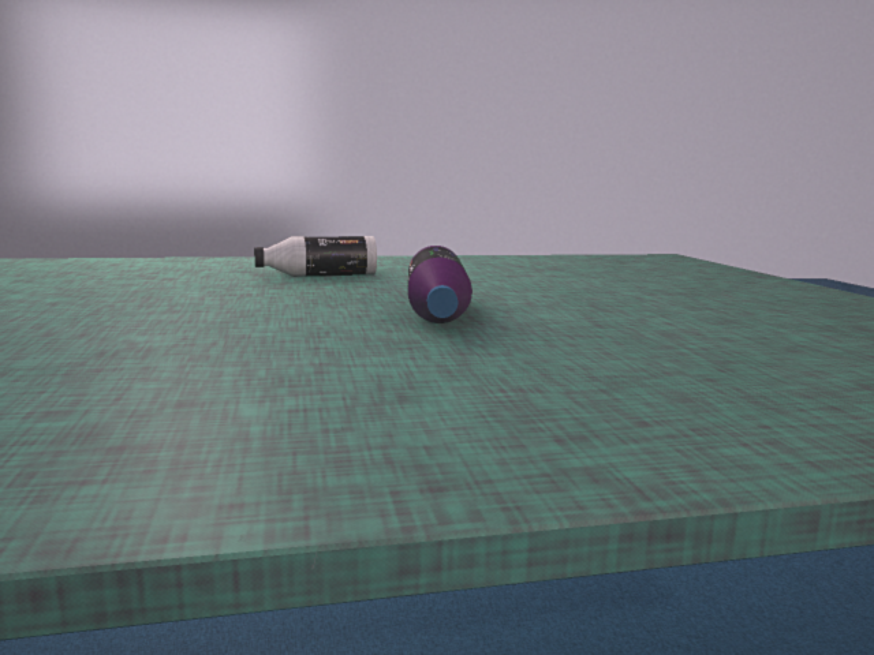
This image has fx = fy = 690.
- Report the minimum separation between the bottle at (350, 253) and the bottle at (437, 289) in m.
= 0.185
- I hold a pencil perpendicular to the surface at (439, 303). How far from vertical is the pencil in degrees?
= 90
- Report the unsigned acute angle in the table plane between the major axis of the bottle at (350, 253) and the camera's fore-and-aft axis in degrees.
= 73
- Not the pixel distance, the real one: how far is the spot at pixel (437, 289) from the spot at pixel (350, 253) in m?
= 0.390
